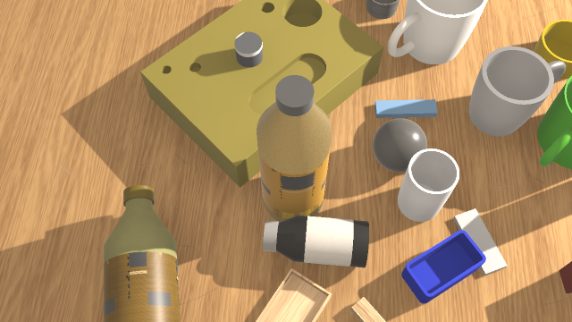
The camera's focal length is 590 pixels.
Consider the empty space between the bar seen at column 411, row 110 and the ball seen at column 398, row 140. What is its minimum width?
1 in
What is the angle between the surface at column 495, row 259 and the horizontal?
0°
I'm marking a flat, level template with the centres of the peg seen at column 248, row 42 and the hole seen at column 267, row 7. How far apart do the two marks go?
3 in
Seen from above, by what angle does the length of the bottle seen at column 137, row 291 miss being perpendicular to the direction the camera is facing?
82°
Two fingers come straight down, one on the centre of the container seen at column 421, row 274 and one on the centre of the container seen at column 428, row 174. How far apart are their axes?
3 in
